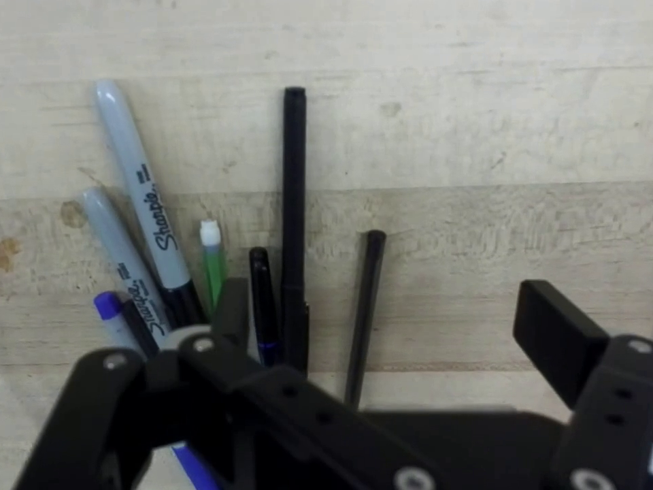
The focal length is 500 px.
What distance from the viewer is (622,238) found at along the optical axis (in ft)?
0.70

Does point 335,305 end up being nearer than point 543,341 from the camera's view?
No

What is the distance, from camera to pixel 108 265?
0.22m

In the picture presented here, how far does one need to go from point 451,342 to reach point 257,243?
101mm

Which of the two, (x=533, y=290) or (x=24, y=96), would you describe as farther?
(x=24, y=96)

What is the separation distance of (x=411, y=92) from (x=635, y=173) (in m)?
0.09

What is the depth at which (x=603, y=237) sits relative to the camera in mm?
214

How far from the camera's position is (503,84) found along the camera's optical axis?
7.37 inches

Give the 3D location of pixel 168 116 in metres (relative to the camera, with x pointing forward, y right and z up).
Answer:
(0.189, -0.061, 0.049)

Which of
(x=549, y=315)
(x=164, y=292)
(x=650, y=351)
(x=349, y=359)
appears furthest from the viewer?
(x=349, y=359)

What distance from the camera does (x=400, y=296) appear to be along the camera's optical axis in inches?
8.84

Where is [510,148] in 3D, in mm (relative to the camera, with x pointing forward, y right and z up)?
(197, 70, 37)

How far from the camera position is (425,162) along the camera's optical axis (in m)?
0.20

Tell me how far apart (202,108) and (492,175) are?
11.6 cm

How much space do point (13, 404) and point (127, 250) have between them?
12.4 cm

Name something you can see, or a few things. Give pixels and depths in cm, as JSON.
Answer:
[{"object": "green-and-white pen", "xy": [213, 258], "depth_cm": 20.6}, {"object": "long black pen", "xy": [294, 198], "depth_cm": 19.8}, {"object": "thin dark pen", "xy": [367, 307], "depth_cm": 22.1}, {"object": "short black pen", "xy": [263, 293], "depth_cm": 21.3}]

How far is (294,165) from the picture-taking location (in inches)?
7.57

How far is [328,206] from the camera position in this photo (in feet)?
0.68
